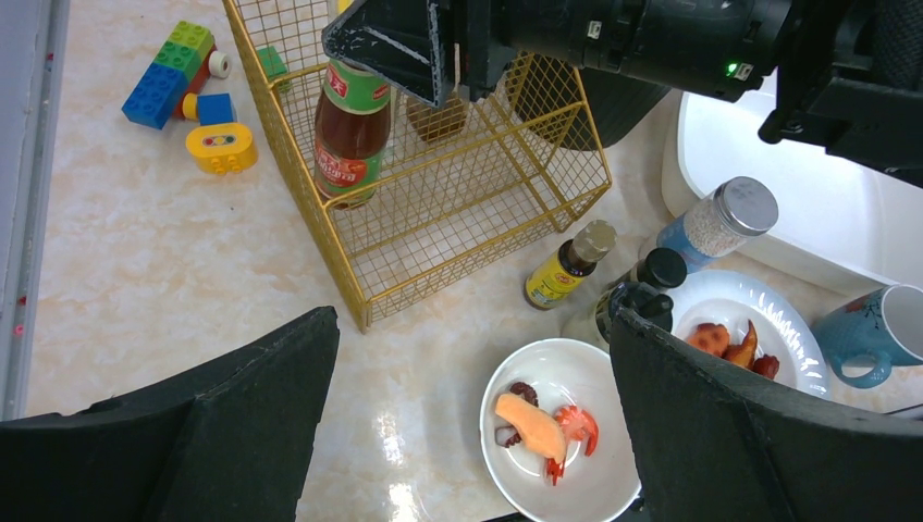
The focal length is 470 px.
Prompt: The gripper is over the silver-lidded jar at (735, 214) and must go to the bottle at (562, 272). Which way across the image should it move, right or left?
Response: left

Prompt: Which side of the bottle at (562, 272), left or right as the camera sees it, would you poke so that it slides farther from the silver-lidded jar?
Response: right

